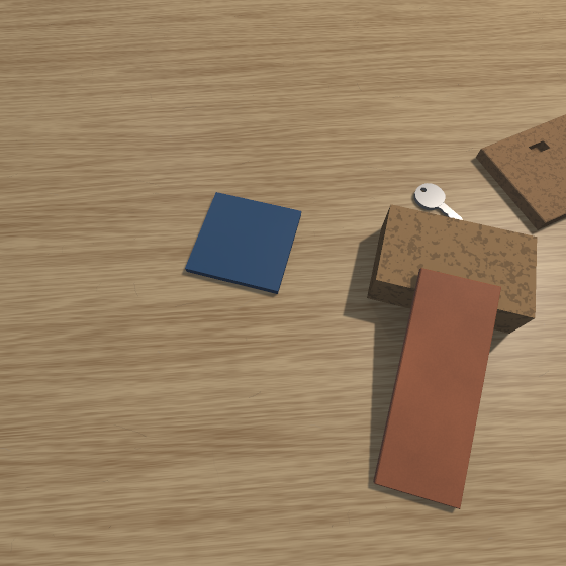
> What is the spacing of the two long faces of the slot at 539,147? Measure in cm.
0.7
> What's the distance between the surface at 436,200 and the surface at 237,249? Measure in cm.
13.6
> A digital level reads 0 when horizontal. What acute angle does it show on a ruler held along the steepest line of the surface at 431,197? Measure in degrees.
1
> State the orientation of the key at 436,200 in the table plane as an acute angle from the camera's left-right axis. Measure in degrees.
32
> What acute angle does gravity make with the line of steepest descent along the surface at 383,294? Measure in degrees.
0
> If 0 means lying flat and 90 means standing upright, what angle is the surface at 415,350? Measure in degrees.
15
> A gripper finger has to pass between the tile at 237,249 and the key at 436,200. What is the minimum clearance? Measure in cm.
7.8
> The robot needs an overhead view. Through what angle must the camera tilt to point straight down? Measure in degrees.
24
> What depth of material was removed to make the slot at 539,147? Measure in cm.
0.5
